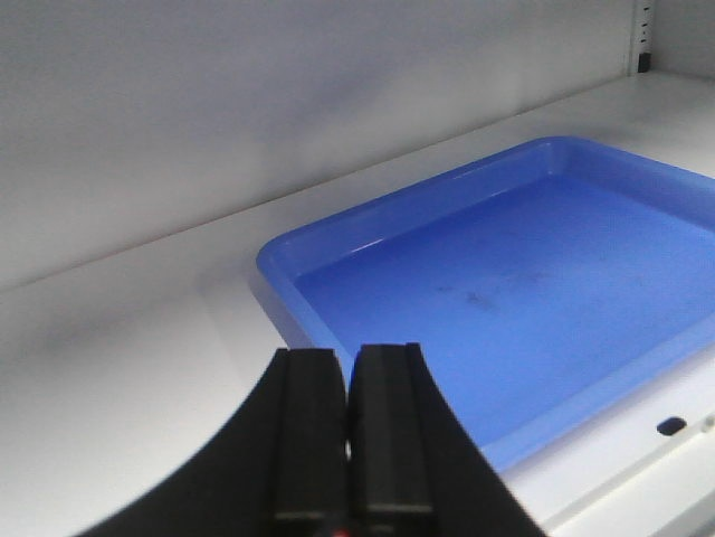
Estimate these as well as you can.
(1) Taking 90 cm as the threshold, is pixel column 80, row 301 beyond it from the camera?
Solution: No.
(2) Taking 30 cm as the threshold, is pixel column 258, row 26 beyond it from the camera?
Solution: Yes.
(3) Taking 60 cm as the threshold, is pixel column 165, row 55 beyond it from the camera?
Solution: No.
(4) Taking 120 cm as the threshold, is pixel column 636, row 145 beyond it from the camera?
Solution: No.
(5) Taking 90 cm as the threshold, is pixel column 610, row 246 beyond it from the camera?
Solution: No.
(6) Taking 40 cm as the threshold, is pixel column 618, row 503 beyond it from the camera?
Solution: No.
